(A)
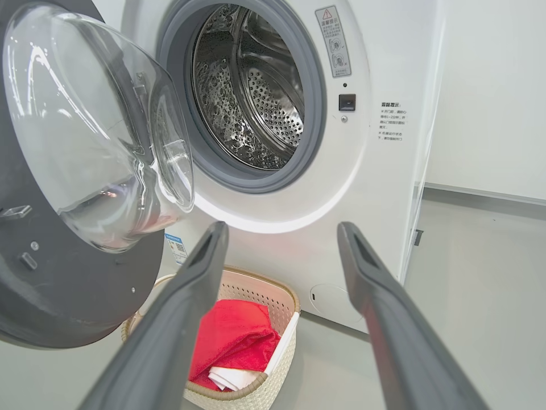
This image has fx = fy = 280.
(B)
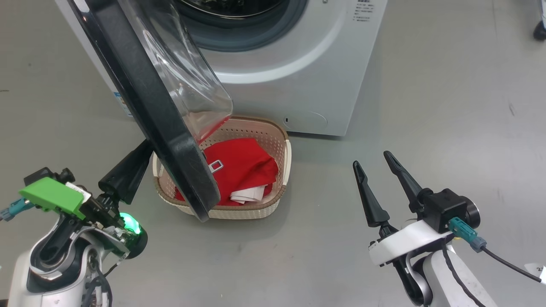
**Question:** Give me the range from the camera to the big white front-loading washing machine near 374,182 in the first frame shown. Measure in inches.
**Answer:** 14.8 inches

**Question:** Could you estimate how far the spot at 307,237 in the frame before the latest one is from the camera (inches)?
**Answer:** 18.8 inches

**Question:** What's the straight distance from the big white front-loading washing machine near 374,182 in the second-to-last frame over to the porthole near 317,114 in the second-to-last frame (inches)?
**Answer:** 4.7 inches

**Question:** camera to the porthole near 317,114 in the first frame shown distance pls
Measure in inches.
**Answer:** 15.2 inches

